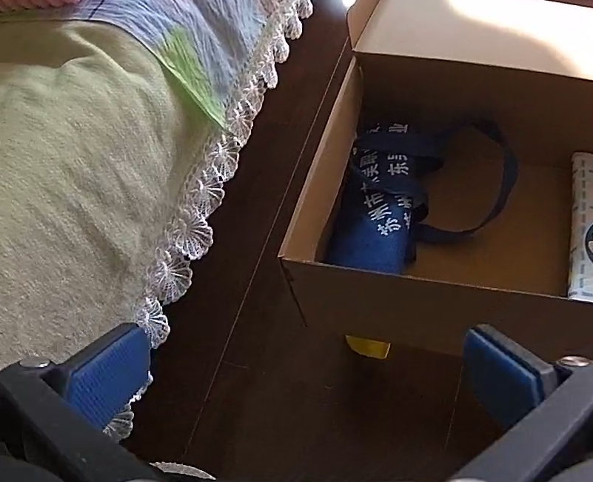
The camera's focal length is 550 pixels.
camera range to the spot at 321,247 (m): 0.457
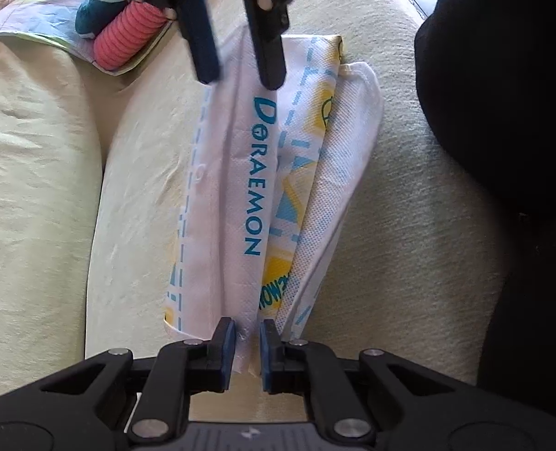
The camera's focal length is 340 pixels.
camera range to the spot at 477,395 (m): 0.063
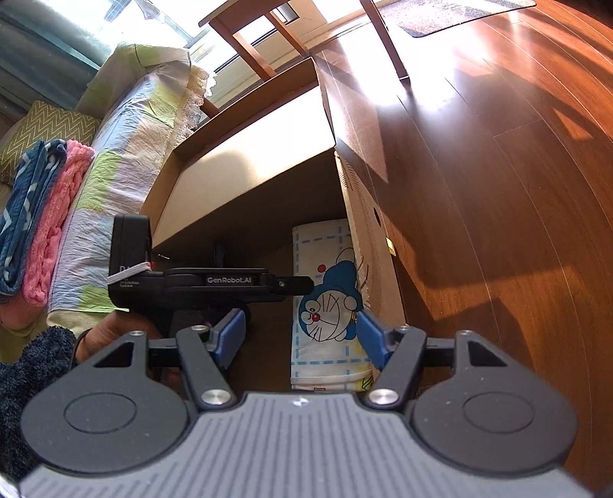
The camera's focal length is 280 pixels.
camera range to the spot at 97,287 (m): 0.418
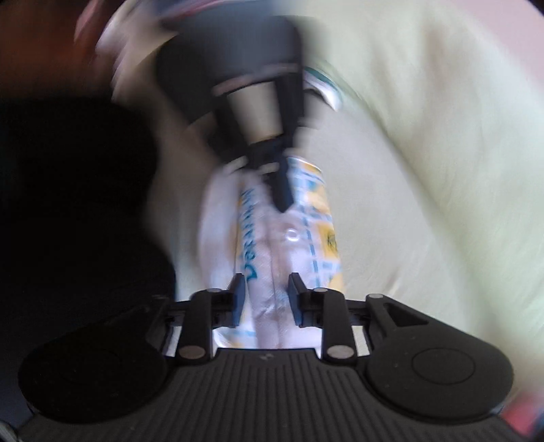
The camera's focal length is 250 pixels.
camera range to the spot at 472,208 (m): 0.378
